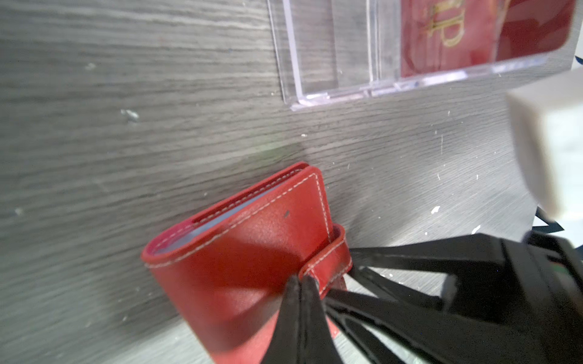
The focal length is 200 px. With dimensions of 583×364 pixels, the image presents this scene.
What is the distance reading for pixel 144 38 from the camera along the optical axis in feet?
0.219

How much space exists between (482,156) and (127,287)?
0.307 meters

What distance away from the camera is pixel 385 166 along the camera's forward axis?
0.463 feet

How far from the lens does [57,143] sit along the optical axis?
0.201 ft

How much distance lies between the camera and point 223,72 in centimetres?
8.0

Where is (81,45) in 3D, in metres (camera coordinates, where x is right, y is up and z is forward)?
(-0.064, 0.036, 0.060)

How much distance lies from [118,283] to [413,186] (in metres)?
0.184

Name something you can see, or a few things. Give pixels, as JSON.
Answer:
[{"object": "clear acrylic box", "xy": [331, 62]}]

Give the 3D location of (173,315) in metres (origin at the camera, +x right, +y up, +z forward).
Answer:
(-0.054, -0.057, 0.089)

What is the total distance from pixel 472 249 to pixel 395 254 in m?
0.035

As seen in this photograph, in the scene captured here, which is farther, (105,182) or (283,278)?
(283,278)

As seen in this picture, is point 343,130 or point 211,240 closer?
point 211,240

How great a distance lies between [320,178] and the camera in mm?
97

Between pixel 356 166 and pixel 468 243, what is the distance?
0.066 m

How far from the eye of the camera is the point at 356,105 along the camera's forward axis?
118mm

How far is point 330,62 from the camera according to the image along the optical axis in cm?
10.3

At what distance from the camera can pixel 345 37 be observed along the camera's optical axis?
0.340 feet
